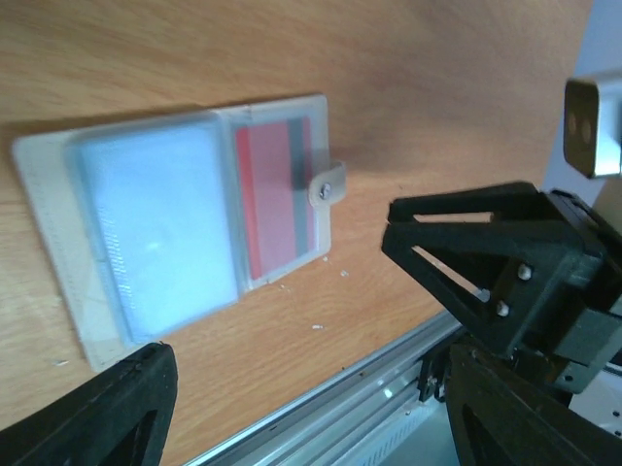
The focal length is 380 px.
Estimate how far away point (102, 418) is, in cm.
6.9
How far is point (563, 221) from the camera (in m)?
0.17
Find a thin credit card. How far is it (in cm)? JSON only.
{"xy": [275, 150], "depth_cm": 20.7}
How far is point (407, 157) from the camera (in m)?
0.32
